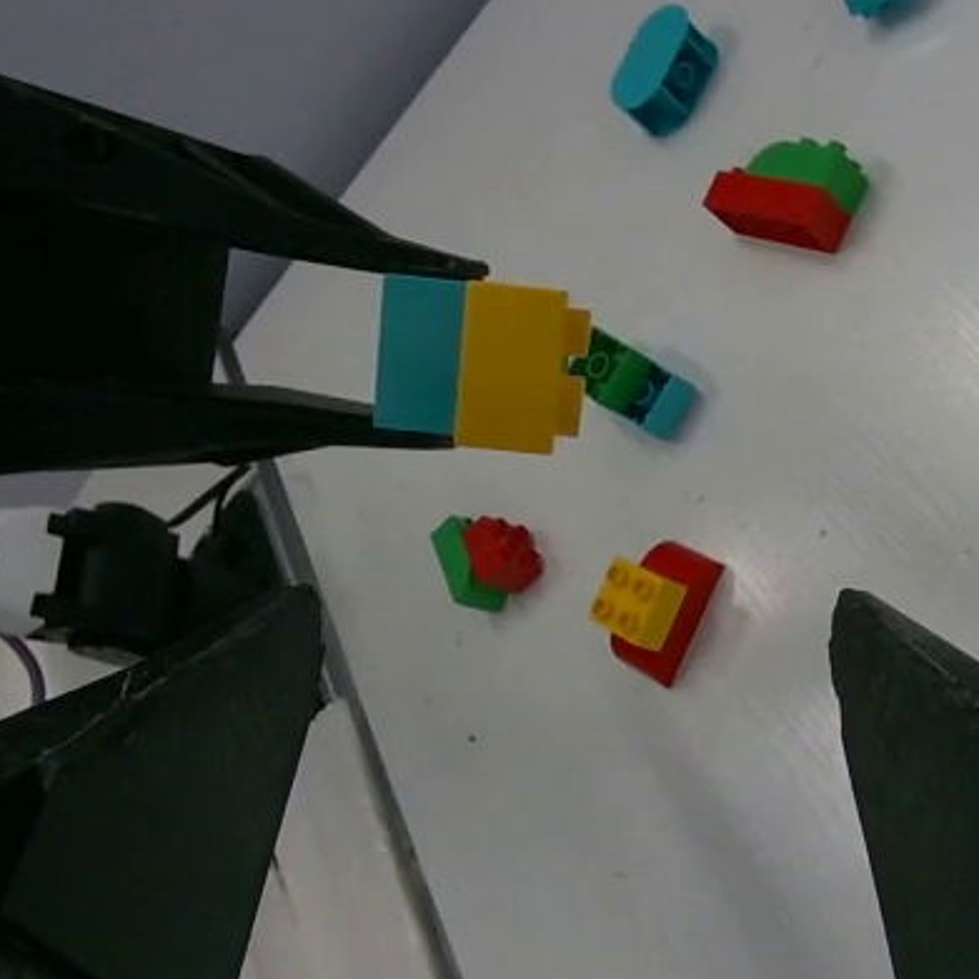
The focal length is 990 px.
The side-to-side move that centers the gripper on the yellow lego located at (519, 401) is 1.3 cm left.
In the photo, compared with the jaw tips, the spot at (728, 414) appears higher.
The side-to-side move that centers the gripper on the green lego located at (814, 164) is 9.6 cm right.
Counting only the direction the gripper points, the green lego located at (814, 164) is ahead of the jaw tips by 31.7 cm.
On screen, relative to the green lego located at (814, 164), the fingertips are lower.
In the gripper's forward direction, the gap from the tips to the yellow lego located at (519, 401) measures 5.5 cm.
